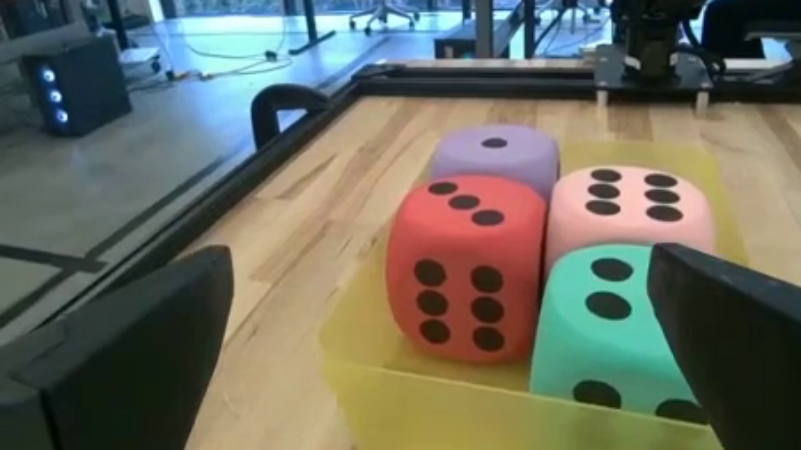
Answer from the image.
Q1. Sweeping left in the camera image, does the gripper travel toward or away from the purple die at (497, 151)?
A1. away from

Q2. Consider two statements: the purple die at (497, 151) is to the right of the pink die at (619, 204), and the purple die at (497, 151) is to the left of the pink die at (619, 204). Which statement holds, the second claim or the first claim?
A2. the second claim

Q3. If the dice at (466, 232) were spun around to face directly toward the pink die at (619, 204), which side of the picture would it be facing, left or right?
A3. right

